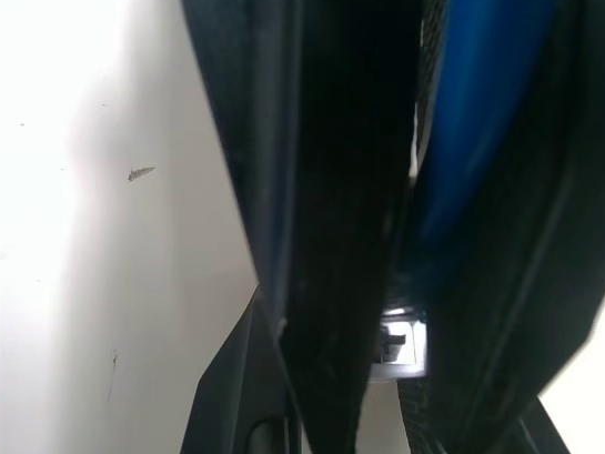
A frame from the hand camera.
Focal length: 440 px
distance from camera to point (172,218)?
4.1 inches.

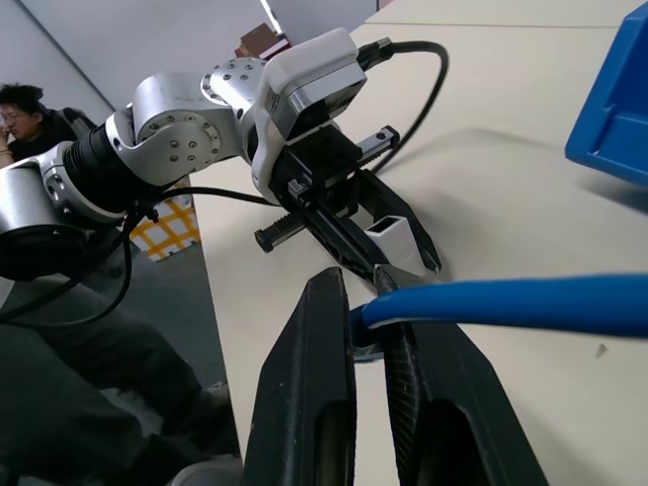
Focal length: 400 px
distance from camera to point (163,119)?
9.7 inches.

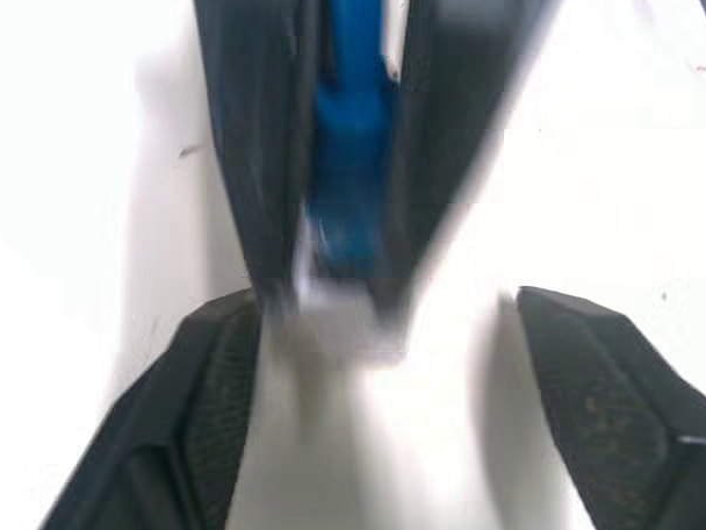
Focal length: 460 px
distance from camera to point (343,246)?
2.8 inches.

